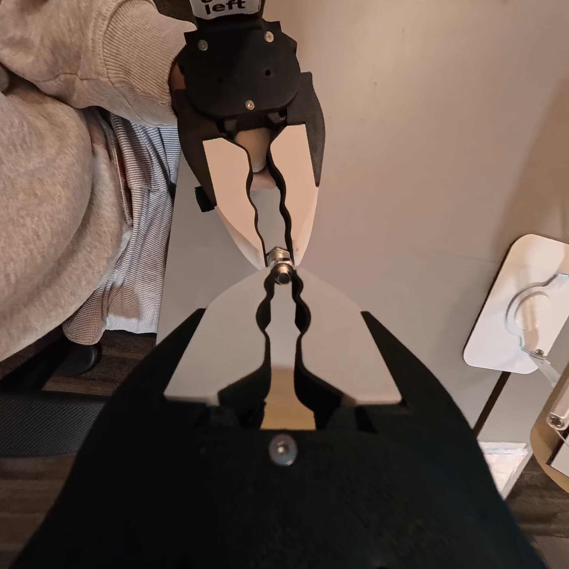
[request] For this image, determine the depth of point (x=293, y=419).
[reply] Close to 0.394 m.
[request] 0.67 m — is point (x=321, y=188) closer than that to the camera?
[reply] Yep
